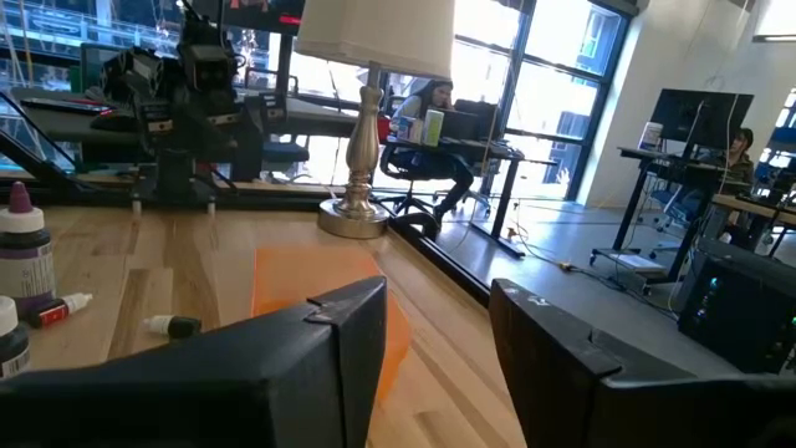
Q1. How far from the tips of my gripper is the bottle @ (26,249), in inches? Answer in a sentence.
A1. Right now, the bottle @ (26,249) is 15.7in from the gripper tips.

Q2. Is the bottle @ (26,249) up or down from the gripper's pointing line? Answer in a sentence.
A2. For pointing at the bottle @ (26,249), the required vertical shift in the end effector's frame is down.

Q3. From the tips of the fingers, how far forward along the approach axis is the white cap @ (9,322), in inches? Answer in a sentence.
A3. Moving straight along its axis, the tool tip reaches the level of the white cap @ (9,322) after 3.8in.

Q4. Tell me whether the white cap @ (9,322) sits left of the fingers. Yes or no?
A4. yes

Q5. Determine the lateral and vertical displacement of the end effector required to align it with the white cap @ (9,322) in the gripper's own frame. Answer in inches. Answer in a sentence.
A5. The alignment correction needed for the white cap @ (9,322) in the end effector's frame is 9.3in left and 3.0in down.

